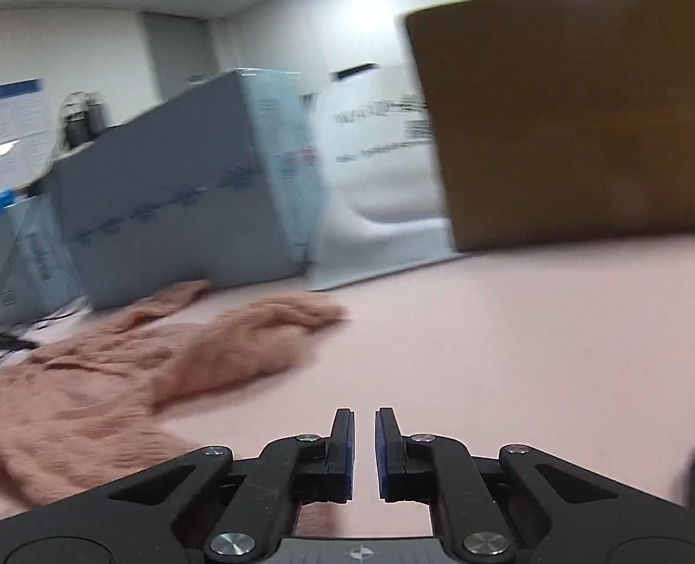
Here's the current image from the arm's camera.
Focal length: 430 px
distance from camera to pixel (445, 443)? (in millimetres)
It's about 94 millimetres away.
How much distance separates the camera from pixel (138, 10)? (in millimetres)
About 3044 millimetres from the camera.
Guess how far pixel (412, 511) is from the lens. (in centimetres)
Around 17.0 centimetres.
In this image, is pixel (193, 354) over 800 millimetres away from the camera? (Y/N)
N
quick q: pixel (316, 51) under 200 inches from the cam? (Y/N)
Y
